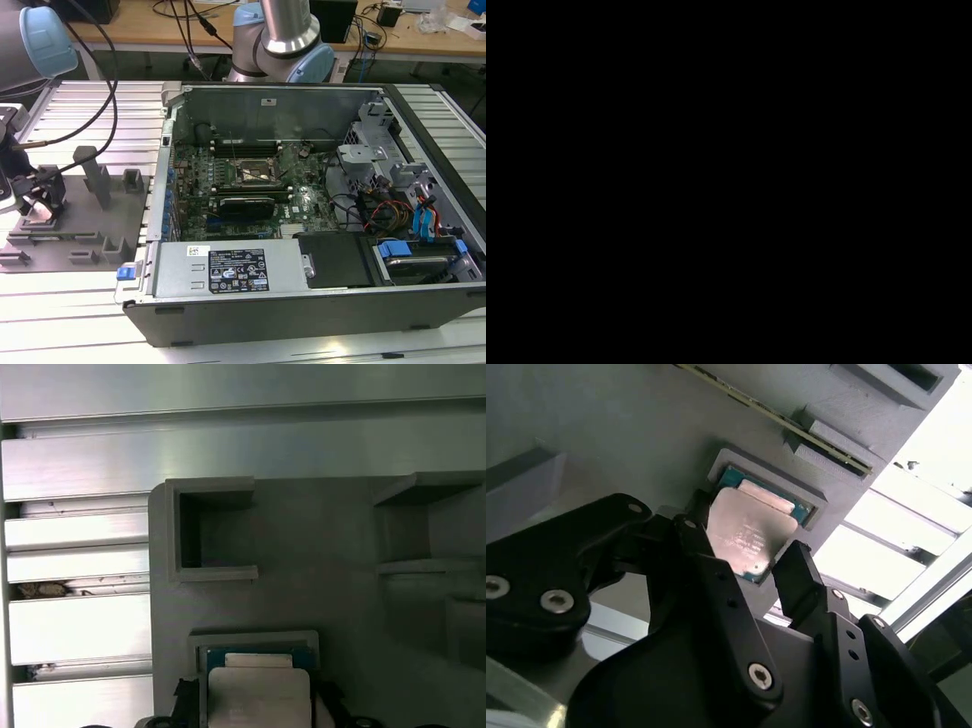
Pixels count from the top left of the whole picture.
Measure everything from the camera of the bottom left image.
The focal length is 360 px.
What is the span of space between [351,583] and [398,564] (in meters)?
0.025

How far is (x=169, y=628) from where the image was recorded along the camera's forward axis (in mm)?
166

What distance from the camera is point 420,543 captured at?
0.174m

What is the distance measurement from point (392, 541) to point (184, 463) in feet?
0.354

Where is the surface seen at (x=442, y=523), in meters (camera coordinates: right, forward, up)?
(0.090, 0.163, 0.010)

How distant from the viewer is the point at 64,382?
178 millimetres

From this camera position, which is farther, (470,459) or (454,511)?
(470,459)

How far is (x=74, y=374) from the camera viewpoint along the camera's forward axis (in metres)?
0.179

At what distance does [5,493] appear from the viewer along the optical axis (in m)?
0.173

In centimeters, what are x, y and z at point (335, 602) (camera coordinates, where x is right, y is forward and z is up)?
(4.4, 17.0, -2.7)

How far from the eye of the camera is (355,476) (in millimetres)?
176

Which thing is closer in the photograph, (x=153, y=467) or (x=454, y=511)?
(x=454, y=511)

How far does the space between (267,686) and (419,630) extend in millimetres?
82

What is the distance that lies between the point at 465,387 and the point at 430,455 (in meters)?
0.041

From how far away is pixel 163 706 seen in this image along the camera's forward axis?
16.3cm

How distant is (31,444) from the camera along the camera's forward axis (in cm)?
17.5
